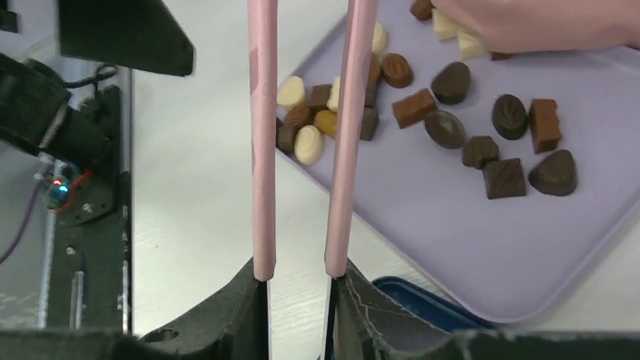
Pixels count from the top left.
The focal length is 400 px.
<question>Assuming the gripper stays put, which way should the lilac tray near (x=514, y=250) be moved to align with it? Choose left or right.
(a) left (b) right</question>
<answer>(a) left</answer>
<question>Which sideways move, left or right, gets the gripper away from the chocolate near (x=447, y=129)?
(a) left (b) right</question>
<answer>(a) left</answer>
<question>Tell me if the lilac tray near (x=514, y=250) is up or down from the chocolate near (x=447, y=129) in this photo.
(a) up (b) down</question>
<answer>(b) down</answer>
